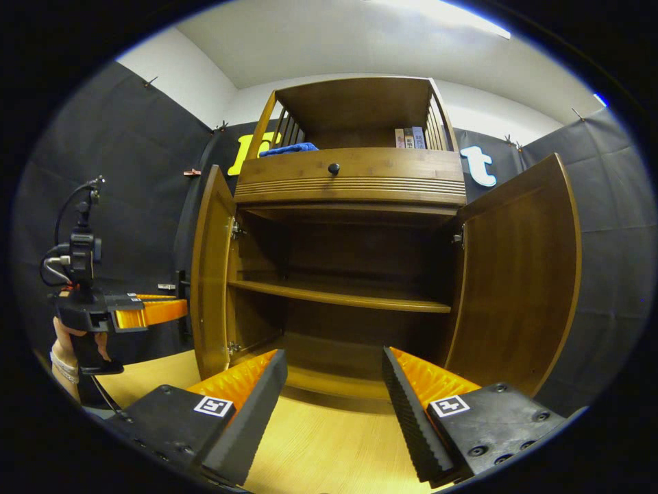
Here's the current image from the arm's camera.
Prompt: Is the surface at [433, 147] at less than 300 mm from the camera?
Response: no

Prompt: How far is the surface at [167, 370] from where the picture was taken? No need to be exact.
Response: 415 mm

Prompt: How far away from the viewer does the surface at [293, 342] sit? No need to be exact.
Response: 766 mm

Prompt: Work out how far the surface at [414, 157] is from the camera's viewpoint. No need to be exact.
Response: 429 mm

